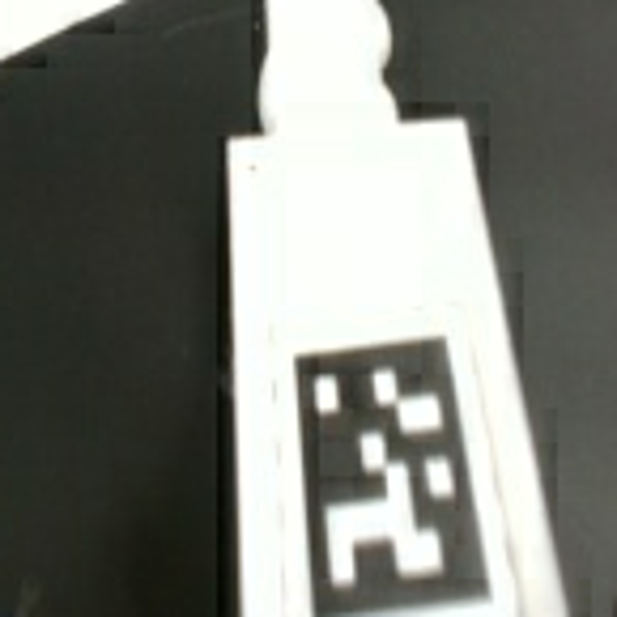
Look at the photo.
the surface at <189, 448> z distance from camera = 11.8 centimeters
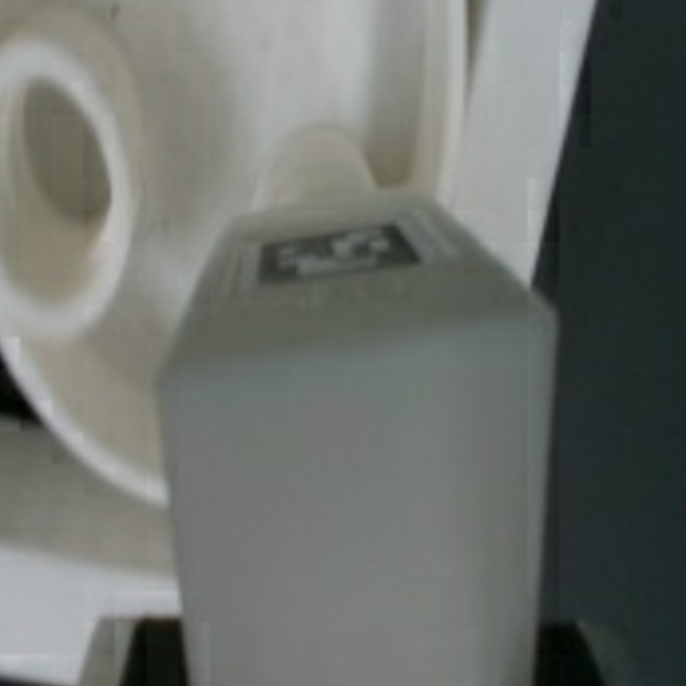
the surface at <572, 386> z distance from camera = 18.2 centimeters
